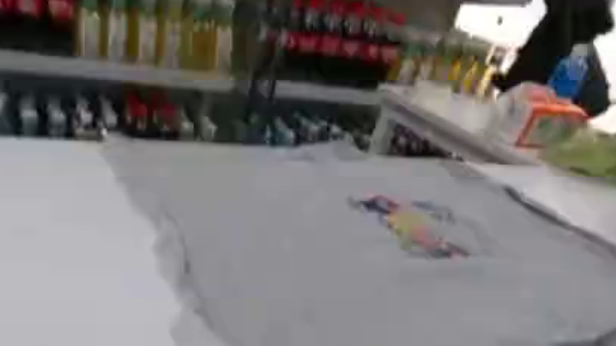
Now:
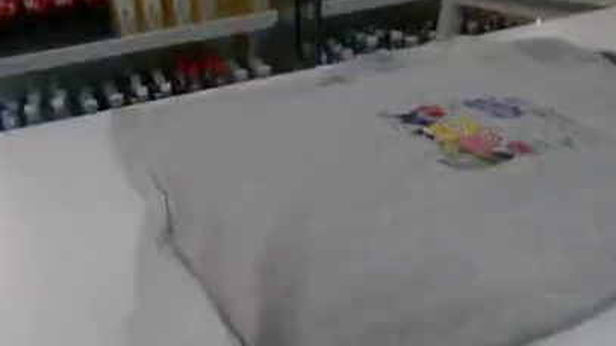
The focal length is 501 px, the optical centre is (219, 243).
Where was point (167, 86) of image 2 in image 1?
[113, 119]
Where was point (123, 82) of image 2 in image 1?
[68, 102]
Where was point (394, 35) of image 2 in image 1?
[333, 129]
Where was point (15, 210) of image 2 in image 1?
out of view
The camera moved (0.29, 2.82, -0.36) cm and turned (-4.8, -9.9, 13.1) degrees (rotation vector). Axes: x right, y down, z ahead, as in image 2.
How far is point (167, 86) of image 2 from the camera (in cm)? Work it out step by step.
Match in image 1: (113, 119)
Lens distortion: small
Corrected for the turn = (113, 119) rotated by (4.8, 9.9, -13.1) degrees = (169, 95)
Disparity in y = 95 − 86 = 9 px, too small to triangulate
Estimated depth ≈ 138.6 cm
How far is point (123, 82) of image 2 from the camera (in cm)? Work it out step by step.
Match in image 1: (68, 102)
Lens distortion: small
Corrected for the turn = (68, 102) rotated by (4.8, 9.9, -13.1) degrees = (124, 91)
Disparity in y = 91 − 82 = 9 px, too small to triangulate
Estimated depth ≈ 146.5 cm
